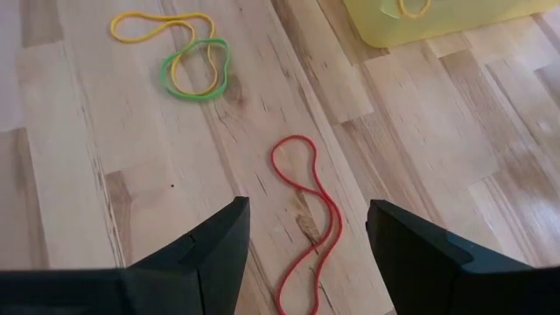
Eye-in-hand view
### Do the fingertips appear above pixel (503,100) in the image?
No

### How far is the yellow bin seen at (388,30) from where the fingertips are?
Around 0.195 meters

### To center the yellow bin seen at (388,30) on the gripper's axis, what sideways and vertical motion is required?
Right 0.075 meters, up 0.073 meters

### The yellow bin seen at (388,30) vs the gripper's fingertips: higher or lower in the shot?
Higher

